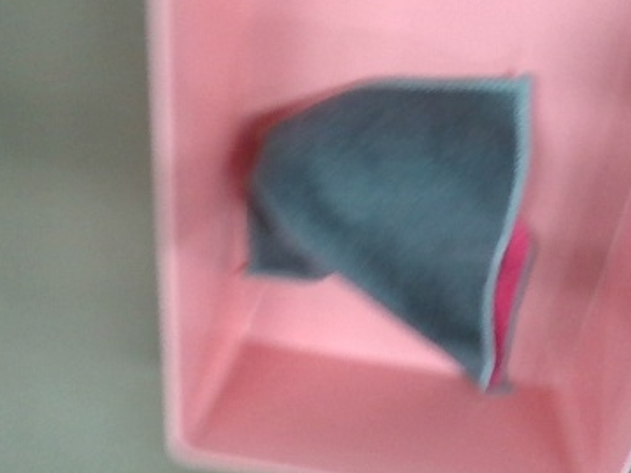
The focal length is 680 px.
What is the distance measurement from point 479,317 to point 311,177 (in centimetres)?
13.3

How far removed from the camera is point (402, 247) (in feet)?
1.225

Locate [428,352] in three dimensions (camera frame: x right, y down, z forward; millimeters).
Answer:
(75, 77, 442)

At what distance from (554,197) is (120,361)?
1.027 feet

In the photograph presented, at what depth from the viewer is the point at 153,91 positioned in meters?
0.386

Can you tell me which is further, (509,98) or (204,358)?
(204,358)

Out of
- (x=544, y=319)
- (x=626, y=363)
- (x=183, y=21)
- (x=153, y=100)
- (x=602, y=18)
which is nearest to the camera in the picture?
(x=183, y=21)

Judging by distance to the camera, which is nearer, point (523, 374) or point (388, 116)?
point (388, 116)

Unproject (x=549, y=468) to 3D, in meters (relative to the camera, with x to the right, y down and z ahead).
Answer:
(0.137, 0.136, 0.385)

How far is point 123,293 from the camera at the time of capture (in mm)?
455

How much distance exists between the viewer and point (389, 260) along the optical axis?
37.7 centimetres

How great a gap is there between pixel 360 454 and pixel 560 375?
0.145 m

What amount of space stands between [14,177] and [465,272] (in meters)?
0.277

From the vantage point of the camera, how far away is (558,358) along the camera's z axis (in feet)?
1.398

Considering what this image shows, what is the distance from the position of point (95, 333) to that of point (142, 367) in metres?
0.040

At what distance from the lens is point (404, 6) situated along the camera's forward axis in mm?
343

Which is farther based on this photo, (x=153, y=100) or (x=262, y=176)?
(x=153, y=100)

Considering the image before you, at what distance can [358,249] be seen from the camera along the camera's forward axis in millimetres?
374

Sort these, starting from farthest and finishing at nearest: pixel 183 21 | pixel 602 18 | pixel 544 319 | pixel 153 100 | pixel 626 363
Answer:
pixel 544 319, pixel 153 100, pixel 626 363, pixel 602 18, pixel 183 21

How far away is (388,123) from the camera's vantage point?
35.0 cm

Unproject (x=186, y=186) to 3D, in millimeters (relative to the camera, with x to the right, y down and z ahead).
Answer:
(-58, -23, 315)

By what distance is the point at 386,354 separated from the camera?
44.8 cm

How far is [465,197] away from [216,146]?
132 millimetres
